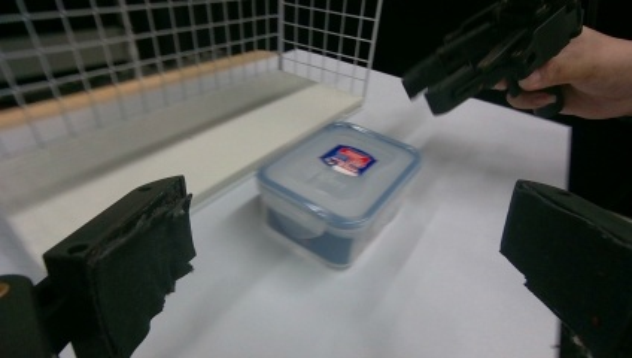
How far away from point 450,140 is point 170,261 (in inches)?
15.28

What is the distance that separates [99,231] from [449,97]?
0.257 metres

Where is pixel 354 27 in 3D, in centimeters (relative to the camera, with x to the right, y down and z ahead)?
(8.2, -33.0, 70.2)

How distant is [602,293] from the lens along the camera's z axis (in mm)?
64

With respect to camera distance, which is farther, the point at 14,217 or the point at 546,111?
the point at 546,111

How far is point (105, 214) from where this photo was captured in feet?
0.227

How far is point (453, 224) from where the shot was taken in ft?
0.916

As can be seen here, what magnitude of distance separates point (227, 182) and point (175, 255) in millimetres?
204

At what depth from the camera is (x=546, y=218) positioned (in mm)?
76

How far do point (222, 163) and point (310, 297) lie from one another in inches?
5.99

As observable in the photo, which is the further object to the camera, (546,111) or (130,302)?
(546,111)

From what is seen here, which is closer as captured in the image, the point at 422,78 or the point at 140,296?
the point at 140,296

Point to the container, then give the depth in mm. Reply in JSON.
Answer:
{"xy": [340, 185], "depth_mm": 225}

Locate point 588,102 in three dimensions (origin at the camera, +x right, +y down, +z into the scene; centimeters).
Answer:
(24.6, -7.0, 29.1)

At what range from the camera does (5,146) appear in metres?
0.297

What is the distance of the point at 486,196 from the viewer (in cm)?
31.7

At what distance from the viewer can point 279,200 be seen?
0.719 feet

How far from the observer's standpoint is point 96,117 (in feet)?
1.093
